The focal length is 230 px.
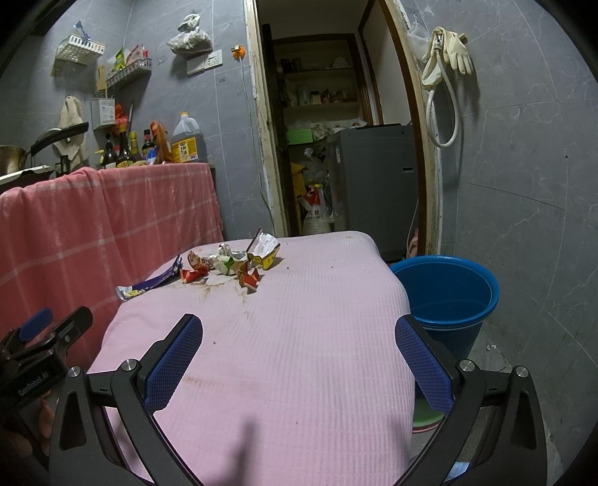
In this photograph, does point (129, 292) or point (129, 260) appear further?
point (129, 260)

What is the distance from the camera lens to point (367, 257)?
14.25 inches

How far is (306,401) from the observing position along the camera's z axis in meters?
0.147

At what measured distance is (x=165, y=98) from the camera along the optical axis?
766 millimetres

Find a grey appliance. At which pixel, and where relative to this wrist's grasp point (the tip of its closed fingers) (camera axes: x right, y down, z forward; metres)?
(374, 187), offset (0.447, -0.395, 1.116)

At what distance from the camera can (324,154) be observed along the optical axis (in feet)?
5.512

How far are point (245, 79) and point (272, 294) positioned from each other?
3.008ft

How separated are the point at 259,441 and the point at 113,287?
387 millimetres

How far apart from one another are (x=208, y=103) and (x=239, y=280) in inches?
34.29

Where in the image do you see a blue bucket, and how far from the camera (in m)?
(447, 299), 0.504 m

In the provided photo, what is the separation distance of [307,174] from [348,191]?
71.1 cm

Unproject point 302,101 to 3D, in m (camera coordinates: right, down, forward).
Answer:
(0.058, -1.416, 1.870)

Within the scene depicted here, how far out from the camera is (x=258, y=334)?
221 mm

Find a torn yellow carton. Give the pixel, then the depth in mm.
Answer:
(264, 252), 391 mm

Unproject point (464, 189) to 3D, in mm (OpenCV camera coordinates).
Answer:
(740, -265, 791)

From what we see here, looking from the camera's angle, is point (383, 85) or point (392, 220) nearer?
point (392, 220)

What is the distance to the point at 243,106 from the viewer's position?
798 mm

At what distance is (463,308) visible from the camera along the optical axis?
455mm

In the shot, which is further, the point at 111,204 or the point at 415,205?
the point at 415,205

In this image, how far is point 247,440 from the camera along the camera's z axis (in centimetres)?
11.8
